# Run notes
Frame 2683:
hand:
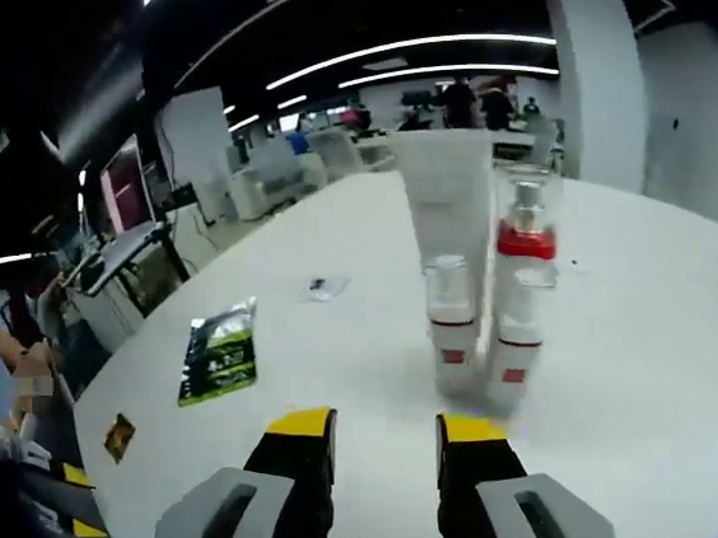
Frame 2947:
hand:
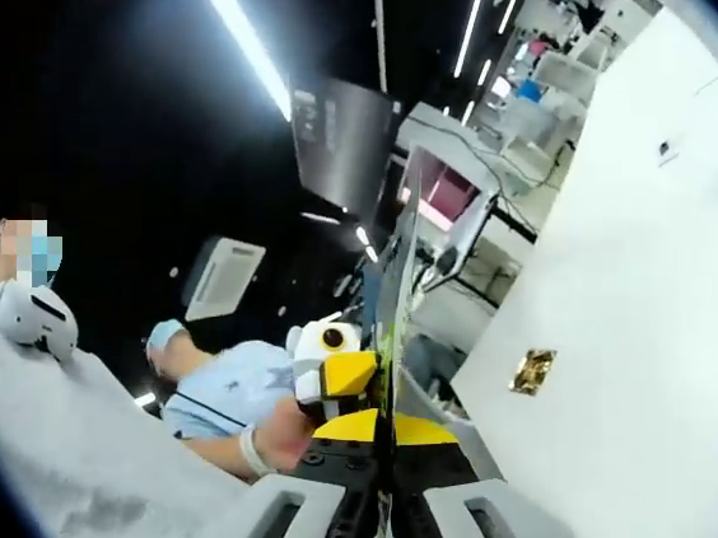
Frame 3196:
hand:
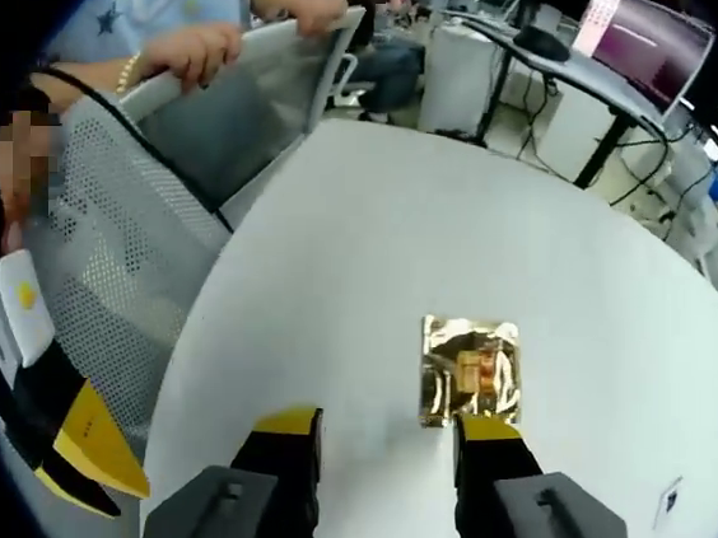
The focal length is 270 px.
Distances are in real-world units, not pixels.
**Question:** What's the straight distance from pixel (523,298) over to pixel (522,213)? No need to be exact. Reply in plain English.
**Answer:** roughly 9 centimeters

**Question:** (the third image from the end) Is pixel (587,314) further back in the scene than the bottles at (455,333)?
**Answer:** Yes.

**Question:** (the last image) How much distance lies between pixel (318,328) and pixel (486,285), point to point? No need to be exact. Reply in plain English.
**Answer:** Straight line: 11 centimeters.

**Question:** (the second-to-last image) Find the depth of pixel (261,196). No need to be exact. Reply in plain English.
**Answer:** The depth is 266 centimeters.

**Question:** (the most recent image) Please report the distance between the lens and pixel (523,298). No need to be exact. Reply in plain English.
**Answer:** The camera is 16 centimeters from pixel (523,298).

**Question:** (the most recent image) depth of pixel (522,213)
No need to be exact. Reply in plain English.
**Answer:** I'd say 20 centimeters.

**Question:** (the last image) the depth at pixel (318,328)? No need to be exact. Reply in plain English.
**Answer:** Somewhere near 15 centimeters.

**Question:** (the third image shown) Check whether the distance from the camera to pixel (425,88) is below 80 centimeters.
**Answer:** No.

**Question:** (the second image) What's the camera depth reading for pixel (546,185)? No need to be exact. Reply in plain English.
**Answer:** I'd say 260 centimeters.

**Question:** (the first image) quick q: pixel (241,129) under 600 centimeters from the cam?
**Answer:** Yes.

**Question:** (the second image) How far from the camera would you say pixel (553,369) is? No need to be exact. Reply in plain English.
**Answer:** It's 23 centimeters away.

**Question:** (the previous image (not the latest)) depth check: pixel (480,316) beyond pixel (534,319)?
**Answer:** Yes.

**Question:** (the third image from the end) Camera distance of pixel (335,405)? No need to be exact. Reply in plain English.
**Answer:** Pixel (335,405) sits about 21 centimeters away.

